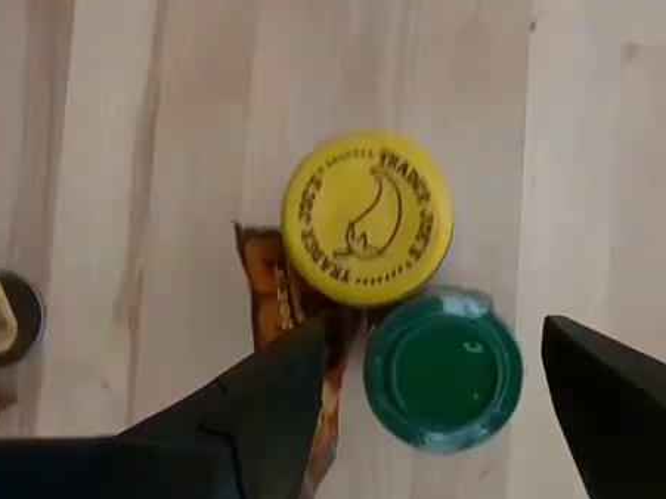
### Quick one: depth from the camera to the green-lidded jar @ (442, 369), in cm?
Roughly 12.8 centimetres.

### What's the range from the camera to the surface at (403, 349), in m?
Roughly 0.129 metres.

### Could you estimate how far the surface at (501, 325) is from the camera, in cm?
Roughly 12.7 centimetres.

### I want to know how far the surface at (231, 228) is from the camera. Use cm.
Roughly 24.7 centimetres.

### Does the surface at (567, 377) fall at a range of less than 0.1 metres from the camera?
Yes.

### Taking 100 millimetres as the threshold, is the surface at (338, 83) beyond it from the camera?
Yes.

